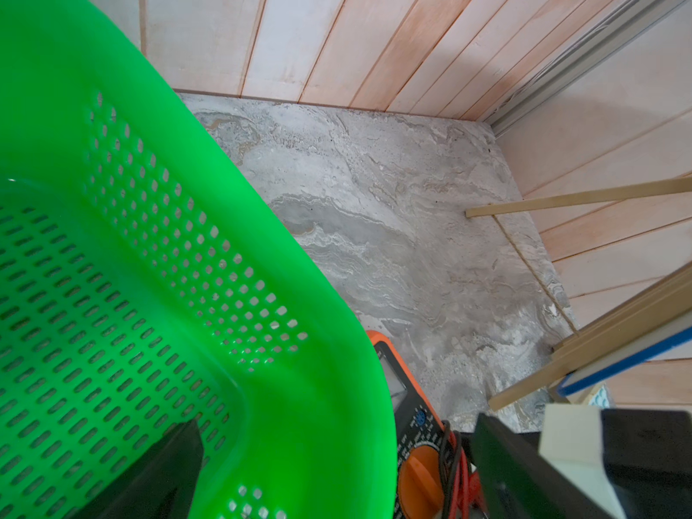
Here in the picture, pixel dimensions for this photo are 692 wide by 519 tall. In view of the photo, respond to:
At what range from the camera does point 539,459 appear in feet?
0.24

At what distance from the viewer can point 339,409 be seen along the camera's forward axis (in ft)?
0.44

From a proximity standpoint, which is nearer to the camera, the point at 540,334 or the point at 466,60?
the point at 466,60

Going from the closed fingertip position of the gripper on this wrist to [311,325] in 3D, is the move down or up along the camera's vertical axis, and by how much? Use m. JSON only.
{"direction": "up", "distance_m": 0.024}

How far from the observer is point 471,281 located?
358 mm

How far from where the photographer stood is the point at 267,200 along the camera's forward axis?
0.765ft

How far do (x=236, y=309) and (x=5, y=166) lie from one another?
132 millimetres

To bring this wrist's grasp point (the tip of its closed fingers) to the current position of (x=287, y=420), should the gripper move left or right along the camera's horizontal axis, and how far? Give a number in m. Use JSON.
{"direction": "left", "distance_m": 0.030}

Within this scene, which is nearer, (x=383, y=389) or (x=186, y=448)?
(x=186, y=448)

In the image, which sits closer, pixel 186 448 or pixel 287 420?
pixel 186 448

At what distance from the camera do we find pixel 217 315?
15.7 centimetres

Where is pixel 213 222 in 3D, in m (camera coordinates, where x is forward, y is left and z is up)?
(0.126, 0.058, 0.015)

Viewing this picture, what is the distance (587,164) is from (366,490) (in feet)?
1.89

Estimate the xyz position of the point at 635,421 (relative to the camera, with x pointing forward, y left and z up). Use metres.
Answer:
(0.114, -0.111, -0.058)

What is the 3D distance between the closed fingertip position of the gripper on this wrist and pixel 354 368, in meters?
0.04

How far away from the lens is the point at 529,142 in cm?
52.9

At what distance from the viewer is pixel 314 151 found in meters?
0.28

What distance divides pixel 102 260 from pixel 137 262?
0.02 meters

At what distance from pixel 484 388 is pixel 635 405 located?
0.40 meters

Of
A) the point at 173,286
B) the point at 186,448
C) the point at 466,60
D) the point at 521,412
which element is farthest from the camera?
the point at 466,60

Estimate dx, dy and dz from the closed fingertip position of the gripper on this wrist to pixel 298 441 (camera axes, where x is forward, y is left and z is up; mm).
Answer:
(62, 23, -41)

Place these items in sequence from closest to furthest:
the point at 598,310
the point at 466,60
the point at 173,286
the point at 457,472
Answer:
1. the point at 173,286
2. the point at 457,472
3. the point at 466,60
4. the point at 598,310

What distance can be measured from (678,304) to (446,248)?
7.45 inches

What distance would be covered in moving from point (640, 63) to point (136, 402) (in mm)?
669

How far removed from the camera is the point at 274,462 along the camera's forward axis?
16.5 cm

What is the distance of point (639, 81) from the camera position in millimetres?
426

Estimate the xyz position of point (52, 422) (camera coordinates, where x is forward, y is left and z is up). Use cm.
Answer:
(13.0, 13.7, -7.1)
